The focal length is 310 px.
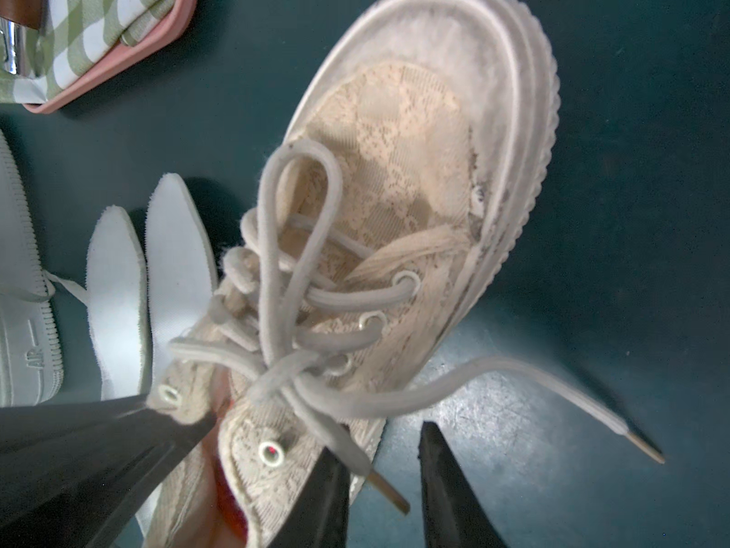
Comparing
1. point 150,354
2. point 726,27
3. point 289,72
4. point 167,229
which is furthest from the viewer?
point 150,354

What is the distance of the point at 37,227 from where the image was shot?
1.030 ft

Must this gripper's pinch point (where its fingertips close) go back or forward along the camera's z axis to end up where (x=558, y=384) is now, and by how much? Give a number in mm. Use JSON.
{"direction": "forward", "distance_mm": 28}

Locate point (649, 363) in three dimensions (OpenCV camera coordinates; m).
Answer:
(0.108, 0.032, 0.113)

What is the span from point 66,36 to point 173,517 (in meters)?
0.31

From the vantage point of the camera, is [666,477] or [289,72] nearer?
[666,477]

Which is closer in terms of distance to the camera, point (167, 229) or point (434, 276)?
point (434, 276)

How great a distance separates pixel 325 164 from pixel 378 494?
0.17 meters

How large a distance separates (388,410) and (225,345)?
1.97 inches

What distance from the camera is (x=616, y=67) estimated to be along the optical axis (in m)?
0.11

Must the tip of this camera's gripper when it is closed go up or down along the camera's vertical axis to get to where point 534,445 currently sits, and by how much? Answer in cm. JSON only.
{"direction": "down", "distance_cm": 2.1}

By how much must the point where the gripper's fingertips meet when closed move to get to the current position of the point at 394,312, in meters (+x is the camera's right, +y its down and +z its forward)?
(0.006, -0.038, 0.003)

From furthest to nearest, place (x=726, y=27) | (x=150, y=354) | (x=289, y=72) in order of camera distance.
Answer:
(x=150, y=354) > (x=289, y=72) > (x=726, y=27)

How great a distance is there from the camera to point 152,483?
11.0cm

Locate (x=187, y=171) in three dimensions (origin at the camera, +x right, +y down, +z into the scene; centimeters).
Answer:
(-12.0, -6.5, 21.2)

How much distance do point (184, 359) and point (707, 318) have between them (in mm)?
178

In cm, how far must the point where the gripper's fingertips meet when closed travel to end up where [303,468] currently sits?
2.8

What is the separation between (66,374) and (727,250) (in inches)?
19.31

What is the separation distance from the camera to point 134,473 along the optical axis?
10.6cm

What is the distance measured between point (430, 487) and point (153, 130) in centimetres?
26.6

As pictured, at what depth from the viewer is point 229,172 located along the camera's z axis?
7.68 inches

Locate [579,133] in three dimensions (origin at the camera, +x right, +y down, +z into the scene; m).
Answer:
(0.083, -0.051, 0.115)

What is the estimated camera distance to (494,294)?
135 millimetres

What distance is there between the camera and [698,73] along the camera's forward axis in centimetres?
9.9

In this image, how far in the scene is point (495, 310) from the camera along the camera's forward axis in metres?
0.14

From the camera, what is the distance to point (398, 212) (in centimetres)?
10.8

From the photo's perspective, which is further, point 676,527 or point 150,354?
point 150,354
